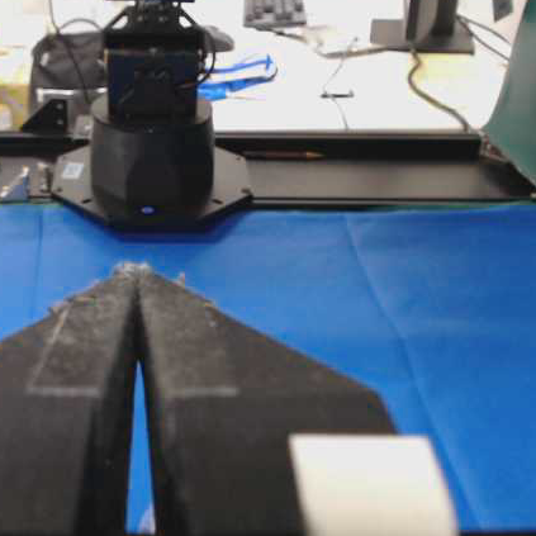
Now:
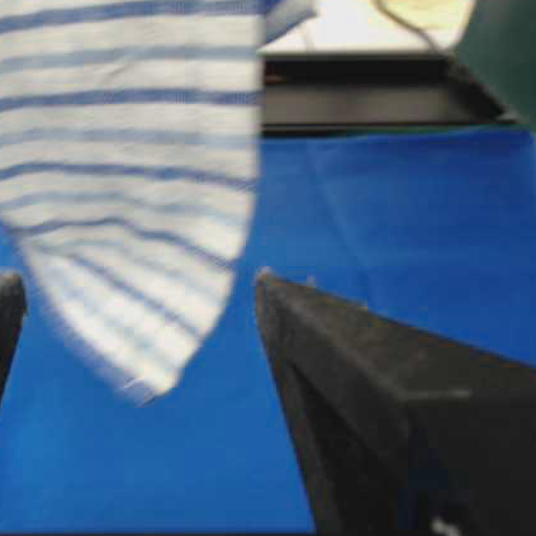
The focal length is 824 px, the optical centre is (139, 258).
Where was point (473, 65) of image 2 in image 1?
[503, 143]
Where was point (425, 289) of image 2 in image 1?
[460, 358]
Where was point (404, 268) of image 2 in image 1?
[440, 337]
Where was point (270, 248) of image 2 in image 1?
[310, 316]
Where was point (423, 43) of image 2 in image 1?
[457, 123]
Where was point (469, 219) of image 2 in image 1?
[503, 292]
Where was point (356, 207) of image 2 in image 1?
[393, 278]
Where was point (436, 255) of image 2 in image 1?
[471, 325]
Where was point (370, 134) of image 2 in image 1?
[406, 210]
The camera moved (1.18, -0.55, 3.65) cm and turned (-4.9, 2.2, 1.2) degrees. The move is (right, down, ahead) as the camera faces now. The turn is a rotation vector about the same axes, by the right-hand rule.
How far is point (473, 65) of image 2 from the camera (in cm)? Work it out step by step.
Match in image 1: (503, 143)
Lens distortion: small
With the camera's turn undone = (503, 143) rotated by (4.9, -2.2, -1.2) degrees = (468, 65)
Shift in x = 468 - 473 = -5 px, too small to triangulate
Depth by eye ≈ 88.2 cm
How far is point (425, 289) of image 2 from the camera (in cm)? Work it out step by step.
Match in image 1: (460, 358)
Lens distortion: small
With the camera's turn undone = (460, 358) rotated by (4.9, -2.2, -1.2) degrees = (423, 280)
Shift in y = 280 - 289 = -9 px, too small to triangulate
Depth by eye ≈ 59.0 cm
